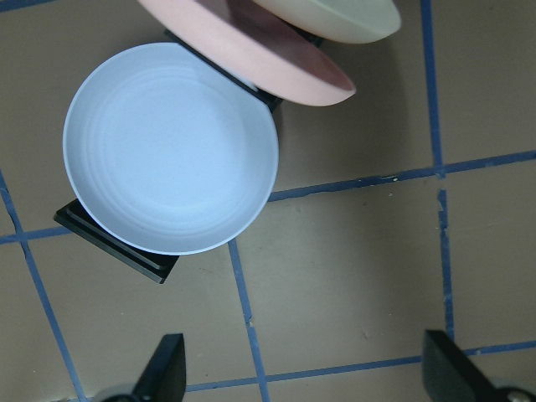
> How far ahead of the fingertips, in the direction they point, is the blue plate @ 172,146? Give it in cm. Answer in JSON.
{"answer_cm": 25}
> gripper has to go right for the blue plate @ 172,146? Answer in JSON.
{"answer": false}
